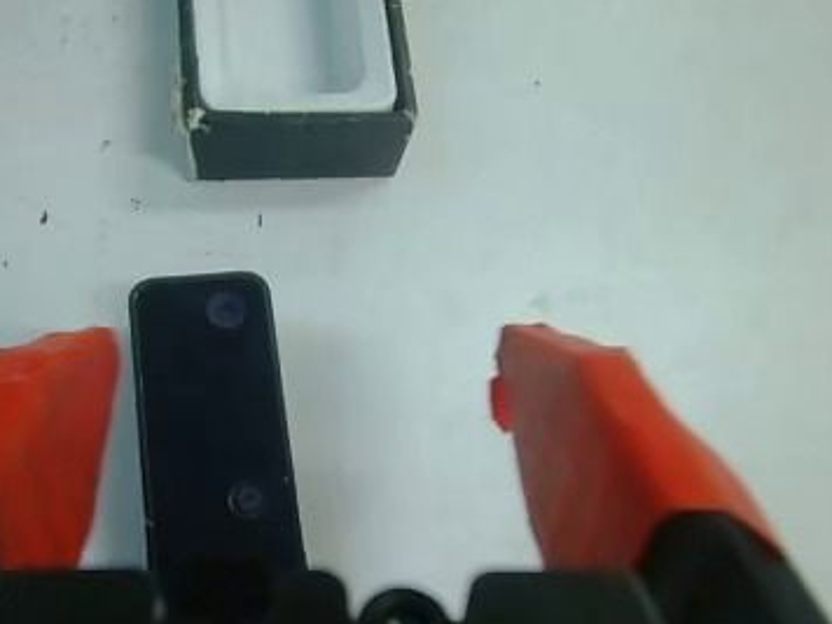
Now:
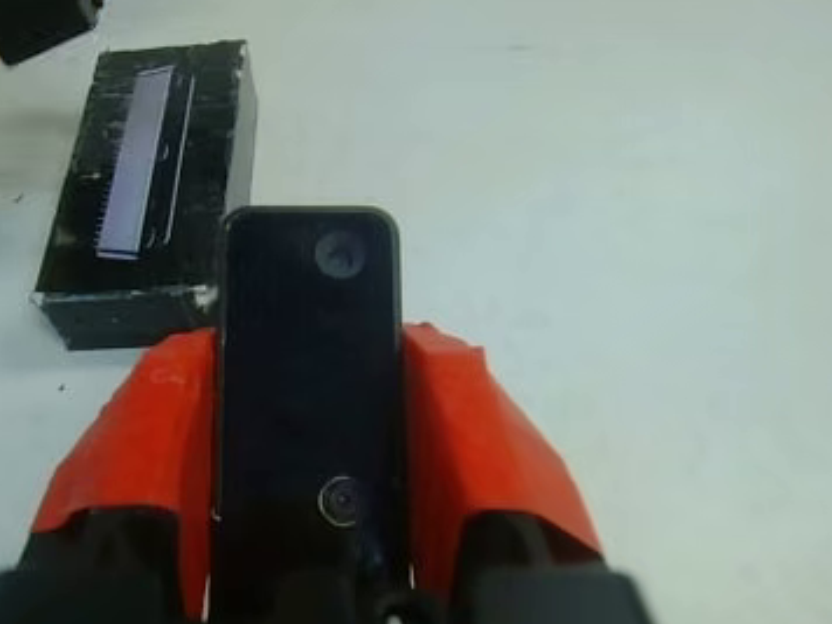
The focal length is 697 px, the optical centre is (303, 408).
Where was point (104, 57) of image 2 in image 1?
out of view
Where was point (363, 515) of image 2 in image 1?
moved
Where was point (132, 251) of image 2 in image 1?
out of view
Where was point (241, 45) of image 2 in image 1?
out of view
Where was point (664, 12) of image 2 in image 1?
out of view
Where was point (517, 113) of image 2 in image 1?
out of view
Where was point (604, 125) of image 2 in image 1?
out of view
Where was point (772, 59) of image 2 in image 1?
out of view
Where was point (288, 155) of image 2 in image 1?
out of view
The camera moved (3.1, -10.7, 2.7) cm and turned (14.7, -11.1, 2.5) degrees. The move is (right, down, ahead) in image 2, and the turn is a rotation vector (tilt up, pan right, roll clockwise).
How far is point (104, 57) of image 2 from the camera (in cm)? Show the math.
Match in image 1: out of view, so can't triangulate
Depth ≈ 24.4 cm
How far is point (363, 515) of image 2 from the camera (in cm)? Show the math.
Match in image 1: it moved, so can't triangulate
Depth ≈ 10.4 cm
